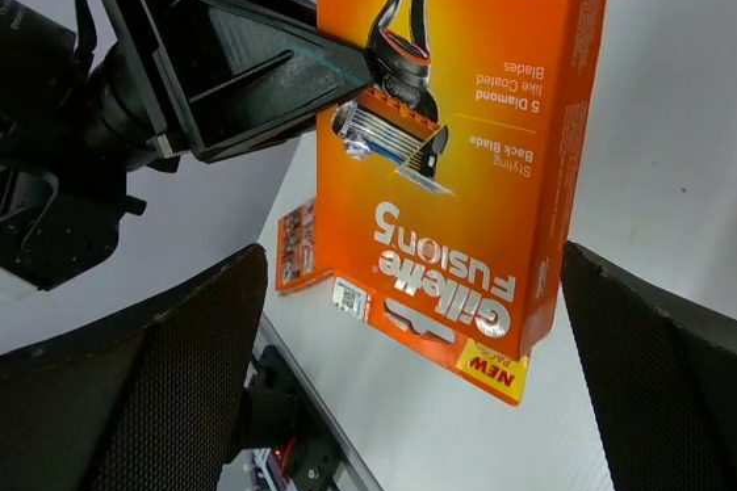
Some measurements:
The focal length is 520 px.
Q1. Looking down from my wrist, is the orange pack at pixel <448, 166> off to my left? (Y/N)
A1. N

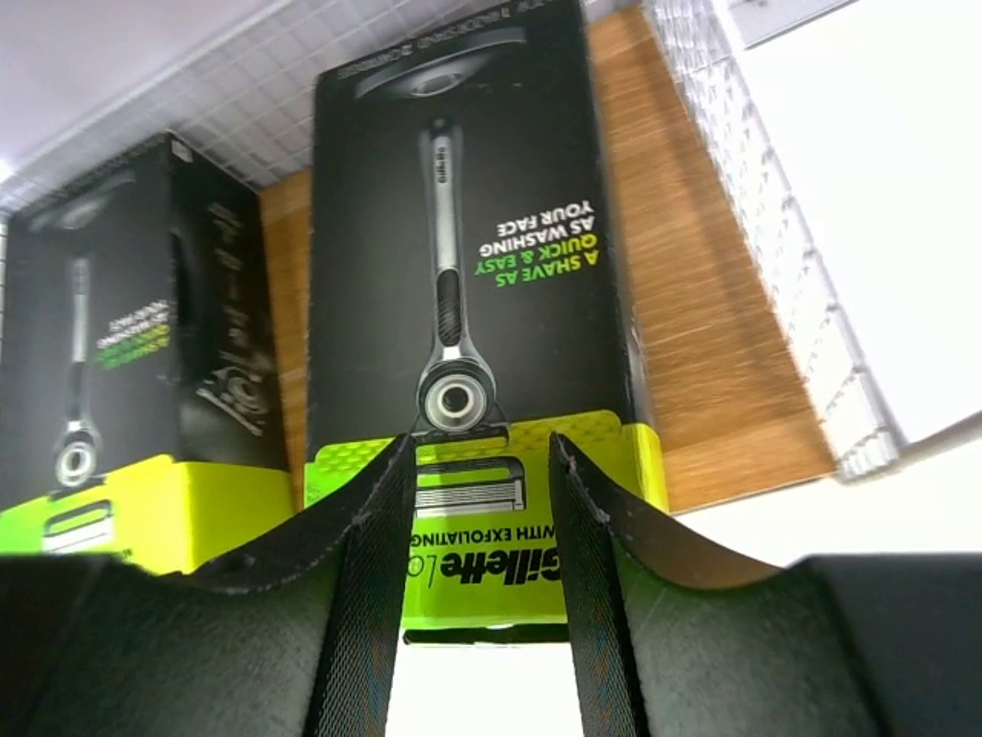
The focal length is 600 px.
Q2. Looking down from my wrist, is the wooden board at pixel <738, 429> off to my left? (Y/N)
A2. N

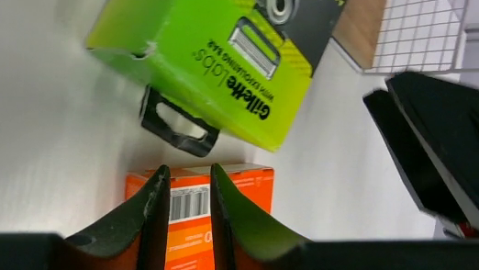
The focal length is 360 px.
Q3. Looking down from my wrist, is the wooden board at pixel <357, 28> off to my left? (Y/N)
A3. N

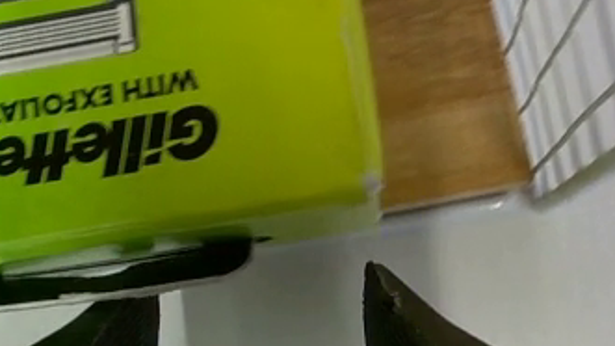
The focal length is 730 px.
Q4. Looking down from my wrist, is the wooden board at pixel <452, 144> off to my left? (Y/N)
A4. N

